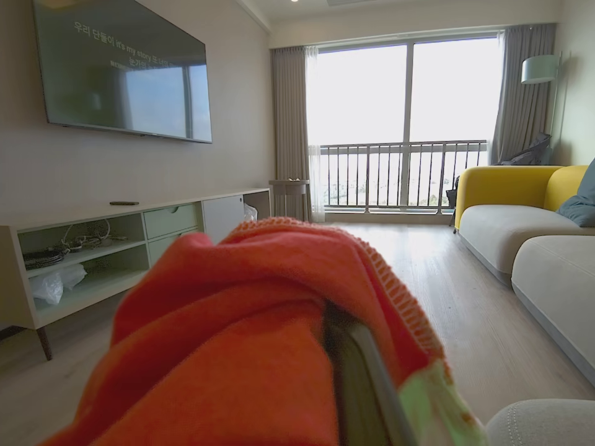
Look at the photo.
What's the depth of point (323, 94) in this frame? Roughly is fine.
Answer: 365 cm.
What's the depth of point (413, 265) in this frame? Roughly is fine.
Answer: 202 cm.
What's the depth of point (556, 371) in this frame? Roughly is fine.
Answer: 92 cm.
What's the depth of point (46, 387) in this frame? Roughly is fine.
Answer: 100 cm.
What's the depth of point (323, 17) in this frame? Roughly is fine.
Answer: 335 cm.
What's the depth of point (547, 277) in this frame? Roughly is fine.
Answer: 107 cm.
